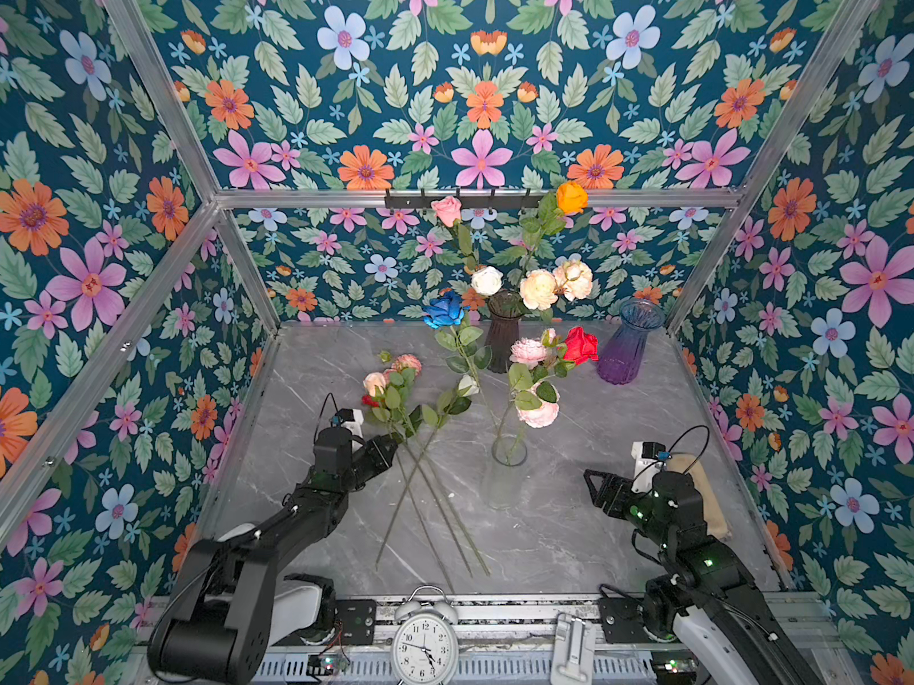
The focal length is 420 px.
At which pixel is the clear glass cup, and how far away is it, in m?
(508, 456), 0.792 m
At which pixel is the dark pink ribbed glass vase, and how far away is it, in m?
(503, 308), 0.930 m
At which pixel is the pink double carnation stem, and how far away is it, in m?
(536, 400), 0.640 m
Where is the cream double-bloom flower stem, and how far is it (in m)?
(540, 288), 0.776 m
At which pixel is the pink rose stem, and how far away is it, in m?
(447, 209), 0.845 m
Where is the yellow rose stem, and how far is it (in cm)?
(571, 197), 86.1 cm
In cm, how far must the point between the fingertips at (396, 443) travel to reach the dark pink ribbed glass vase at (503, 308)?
37.6
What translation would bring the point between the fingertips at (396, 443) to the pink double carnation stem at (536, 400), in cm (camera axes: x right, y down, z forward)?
24.7, -11.5, -25.6
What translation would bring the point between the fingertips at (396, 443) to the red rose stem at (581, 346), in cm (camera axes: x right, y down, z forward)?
30.2, -19.5, -30.2
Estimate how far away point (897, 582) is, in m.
0.645
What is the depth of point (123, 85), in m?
0.710
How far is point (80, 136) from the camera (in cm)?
63.4
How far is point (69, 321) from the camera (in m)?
0.619
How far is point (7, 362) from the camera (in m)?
0.534
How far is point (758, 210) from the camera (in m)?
0.929
